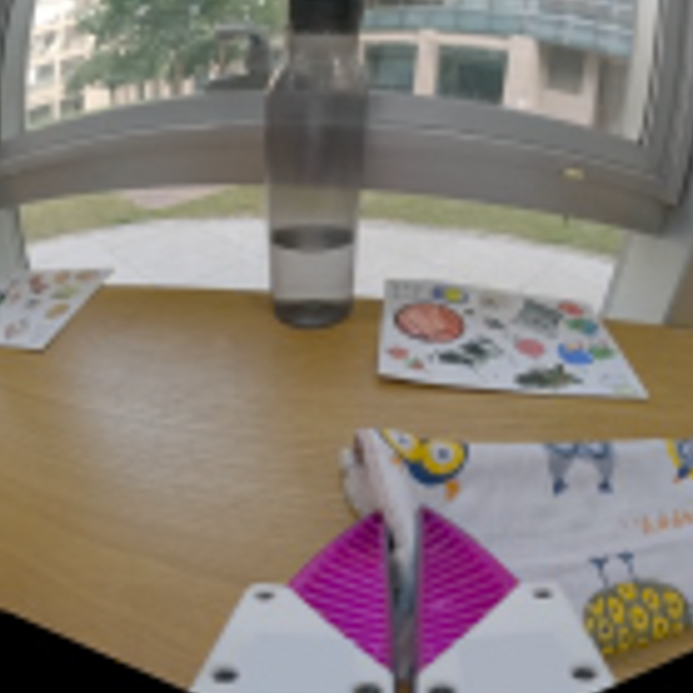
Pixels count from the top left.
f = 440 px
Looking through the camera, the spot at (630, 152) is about 34.3 cm away.
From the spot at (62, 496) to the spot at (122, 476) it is 4.2 cm.
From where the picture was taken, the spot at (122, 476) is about 21.5 cm away.
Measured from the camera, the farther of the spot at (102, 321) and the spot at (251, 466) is the spot at (102, 321).
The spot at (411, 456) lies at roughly 21.1 cm from the camera.
